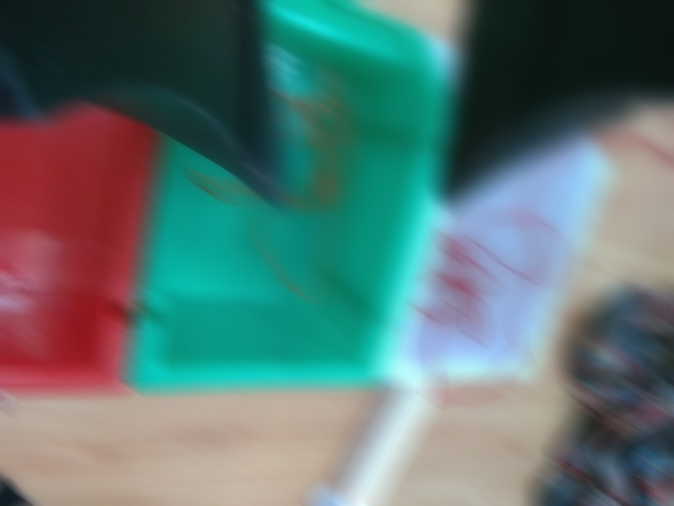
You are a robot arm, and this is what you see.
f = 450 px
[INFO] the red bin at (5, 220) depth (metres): 0.21
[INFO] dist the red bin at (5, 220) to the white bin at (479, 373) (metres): 0.27
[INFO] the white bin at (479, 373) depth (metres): 0.27
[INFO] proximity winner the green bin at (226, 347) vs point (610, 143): green bin at (226, 347)
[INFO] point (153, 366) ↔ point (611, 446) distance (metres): 0.48
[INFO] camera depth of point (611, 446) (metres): 0.46
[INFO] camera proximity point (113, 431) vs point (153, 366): point (153, 366)
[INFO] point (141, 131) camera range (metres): 0.15
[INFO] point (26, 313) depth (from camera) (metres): 0.20
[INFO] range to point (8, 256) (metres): 0.22
